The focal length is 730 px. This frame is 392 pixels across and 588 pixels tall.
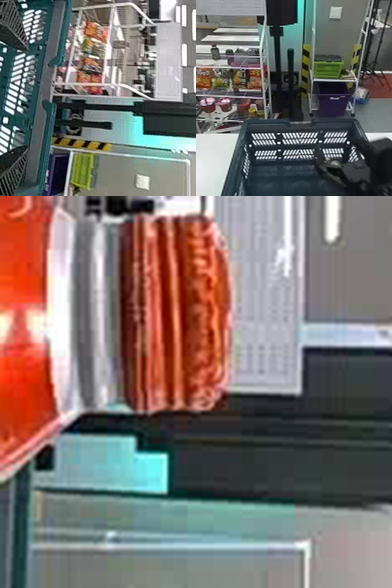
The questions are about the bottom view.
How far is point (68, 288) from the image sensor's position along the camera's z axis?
0.134 metres

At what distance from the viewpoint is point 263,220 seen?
158.3cm

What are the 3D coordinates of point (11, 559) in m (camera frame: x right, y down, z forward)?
(-0.135, 0.121, 0.525)

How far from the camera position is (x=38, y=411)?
5.23 inches

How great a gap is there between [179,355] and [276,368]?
145.9cm

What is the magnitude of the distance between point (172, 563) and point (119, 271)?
2.245 m

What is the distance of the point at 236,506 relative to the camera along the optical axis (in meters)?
2.316

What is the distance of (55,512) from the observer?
2.292 meters

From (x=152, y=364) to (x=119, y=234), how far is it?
27 mm

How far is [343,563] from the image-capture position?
7.623 ft

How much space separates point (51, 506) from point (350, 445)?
3.545 ft

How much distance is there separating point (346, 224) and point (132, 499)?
4327 millimetres

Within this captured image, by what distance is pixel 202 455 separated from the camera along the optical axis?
1.597 m

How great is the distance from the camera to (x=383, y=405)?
1.598 meters

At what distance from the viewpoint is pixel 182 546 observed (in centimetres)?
210.3

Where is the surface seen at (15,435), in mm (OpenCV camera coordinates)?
(-33, 8, 131)

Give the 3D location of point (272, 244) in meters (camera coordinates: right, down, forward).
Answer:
(0.161, -0.320, 1.584)
